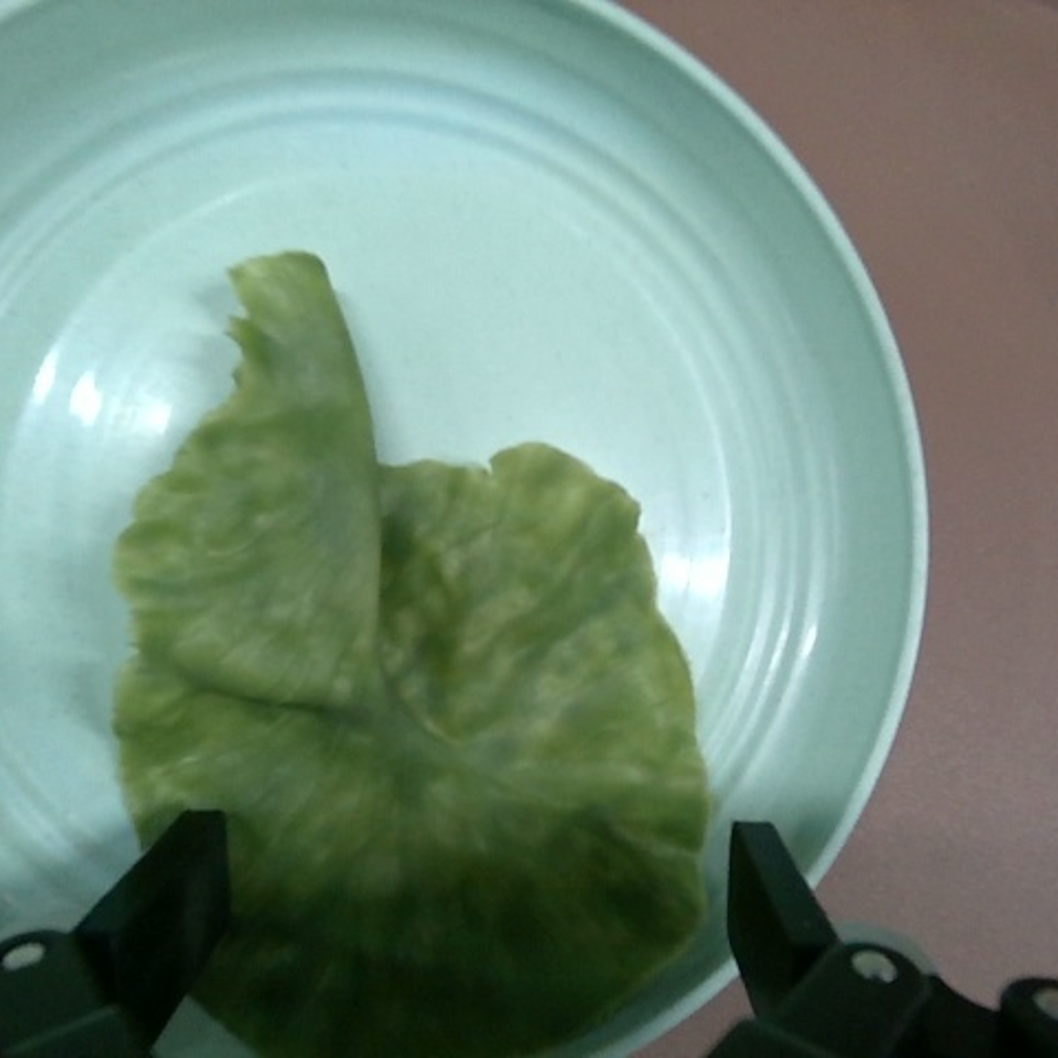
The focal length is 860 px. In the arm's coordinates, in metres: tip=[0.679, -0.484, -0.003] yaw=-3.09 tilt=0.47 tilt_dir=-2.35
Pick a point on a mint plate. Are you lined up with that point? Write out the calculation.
Mint plate: pixel (792, 287)
Going straight down, the gripper lands at: (480, 861)
Offset right in the picture ≈ 0.070 m
Offset up in the picture ≈ 0.123 m
Picture right, in the arm's axes = (cos(yaw), sin(yaw)) = (cos(-3.09), sin(-3.09)) = (-0.999, -0.052)
Picture up, in the arm's axes = (-sin(yaw), cos(yaw)) = (0.052, -0.999)
Move = offset right × picture right + offset up × picture up = 0.070 × (-0.999, -0.052) + 0.123 × (0.052, -0.999) = (-0.064, -0.127) m
Goal = tip + move = (0.679, -0.484) + (-0.064, -0.127) = (0.615, -0.611) m
Distance to move = √((-0.064)² + (-0.127)²) = 0.142 m
Lined up (within 0.02 m)? 0.142 ≥ 0.02, so no
